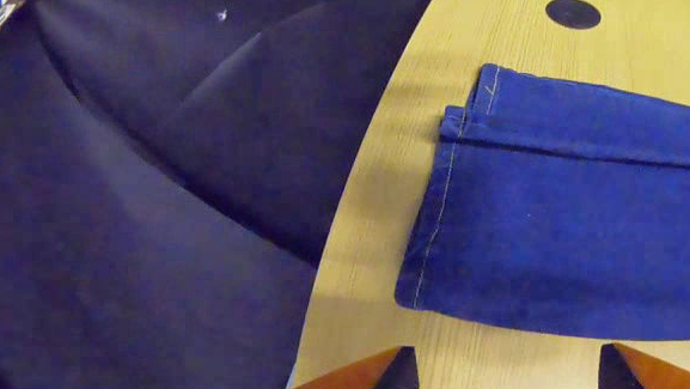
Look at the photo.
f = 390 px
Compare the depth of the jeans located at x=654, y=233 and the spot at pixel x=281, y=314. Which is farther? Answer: The spot at pixel x=281, y=314.
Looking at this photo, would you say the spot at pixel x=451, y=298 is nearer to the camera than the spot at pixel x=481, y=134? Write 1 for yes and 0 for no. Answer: 1
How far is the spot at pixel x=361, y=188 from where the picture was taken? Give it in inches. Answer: 10.3 inches.
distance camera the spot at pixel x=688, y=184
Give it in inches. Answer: 7.1 inches.
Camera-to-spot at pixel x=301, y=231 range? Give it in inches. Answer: 20.9 inches.
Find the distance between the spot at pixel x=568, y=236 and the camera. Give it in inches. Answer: 7.9 inches.
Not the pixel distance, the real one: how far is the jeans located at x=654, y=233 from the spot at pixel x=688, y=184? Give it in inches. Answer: 2.1 inches.
